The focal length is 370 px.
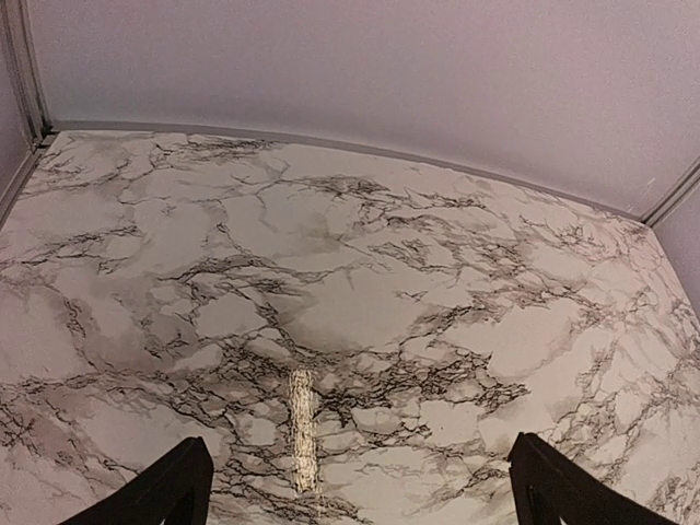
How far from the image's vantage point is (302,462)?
0.242 meters

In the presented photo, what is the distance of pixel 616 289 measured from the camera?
1.553 feet

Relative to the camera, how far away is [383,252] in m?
0.377

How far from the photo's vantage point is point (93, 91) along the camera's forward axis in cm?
36.2

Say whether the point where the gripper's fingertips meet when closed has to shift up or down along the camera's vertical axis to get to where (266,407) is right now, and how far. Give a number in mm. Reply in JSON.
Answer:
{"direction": "down", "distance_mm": 50}

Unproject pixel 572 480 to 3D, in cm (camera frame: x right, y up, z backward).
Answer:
(4.7, -4.6, -6.2)

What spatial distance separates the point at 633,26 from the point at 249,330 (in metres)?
0.623

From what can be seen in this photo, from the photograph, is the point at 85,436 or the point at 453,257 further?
the point at 453,257

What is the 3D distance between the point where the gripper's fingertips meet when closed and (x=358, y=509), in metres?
0.183

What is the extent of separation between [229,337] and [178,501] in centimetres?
21.5

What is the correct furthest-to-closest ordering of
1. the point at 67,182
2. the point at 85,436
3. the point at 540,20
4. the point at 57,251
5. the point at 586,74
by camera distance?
the point at 586,74 > the point at 540,20 > the point at 67,182 > the point at 57,251 > the point at 85,436

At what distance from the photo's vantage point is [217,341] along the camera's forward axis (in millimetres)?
276

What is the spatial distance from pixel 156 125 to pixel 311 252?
282 millimetres

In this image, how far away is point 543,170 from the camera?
0.567 metres

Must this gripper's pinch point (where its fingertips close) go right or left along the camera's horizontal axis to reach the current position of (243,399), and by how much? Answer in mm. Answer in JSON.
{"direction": "left", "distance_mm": 86}

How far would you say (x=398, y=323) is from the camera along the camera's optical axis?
13.11 inches

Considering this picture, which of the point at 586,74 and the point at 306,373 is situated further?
the point at 586,74

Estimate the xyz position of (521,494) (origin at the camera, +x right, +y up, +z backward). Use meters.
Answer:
(0.046, -0.063, -0.083)

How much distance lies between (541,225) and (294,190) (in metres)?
0.356

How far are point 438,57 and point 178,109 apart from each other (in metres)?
0.341

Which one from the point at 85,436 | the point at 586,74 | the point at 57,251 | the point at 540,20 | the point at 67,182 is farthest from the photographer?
the point at 586,74

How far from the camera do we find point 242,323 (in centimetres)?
29.1

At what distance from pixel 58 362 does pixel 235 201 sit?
0.231 m

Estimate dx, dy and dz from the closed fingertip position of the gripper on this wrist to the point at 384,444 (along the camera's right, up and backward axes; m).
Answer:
(0.020, -0.083, -0.172)

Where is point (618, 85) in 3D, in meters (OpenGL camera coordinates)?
(0.406, 0.286, -0.425)

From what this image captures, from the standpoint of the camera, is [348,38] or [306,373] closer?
[306,373]

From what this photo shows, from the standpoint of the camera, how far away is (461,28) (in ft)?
1.212
